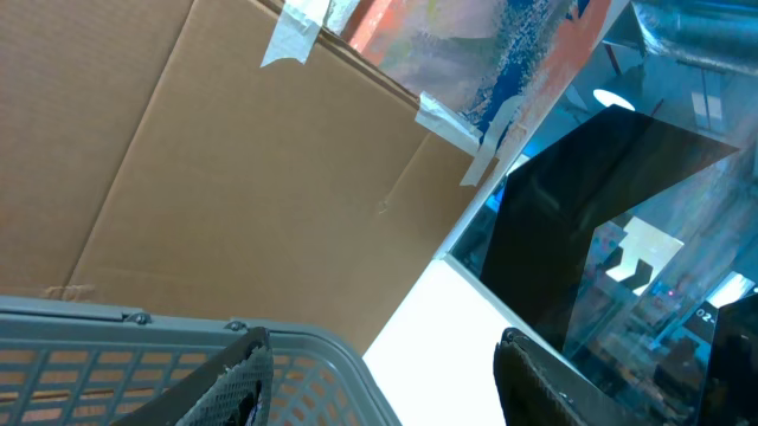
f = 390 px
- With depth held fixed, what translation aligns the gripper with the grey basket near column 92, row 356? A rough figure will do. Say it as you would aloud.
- twenty-seven centimetres left, twenty centimetres down
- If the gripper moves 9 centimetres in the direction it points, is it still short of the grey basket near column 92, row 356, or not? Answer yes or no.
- yes
